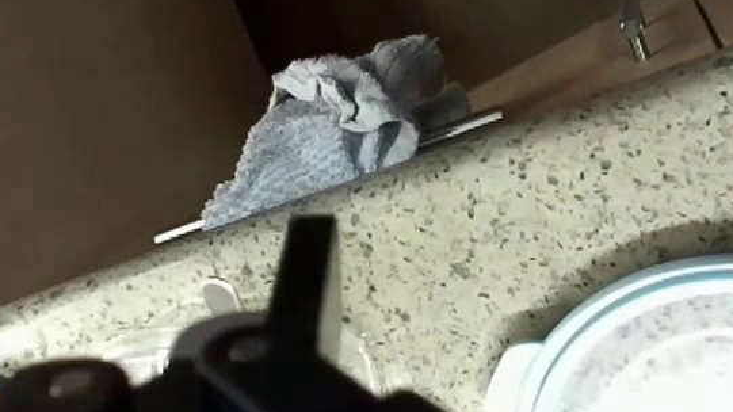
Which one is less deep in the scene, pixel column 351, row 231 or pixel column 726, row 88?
Pixel column 726, row 88.
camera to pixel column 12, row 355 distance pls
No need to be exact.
49 centimeters.
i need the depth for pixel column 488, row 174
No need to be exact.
40 centimeters.
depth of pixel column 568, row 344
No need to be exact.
40 centimeters.
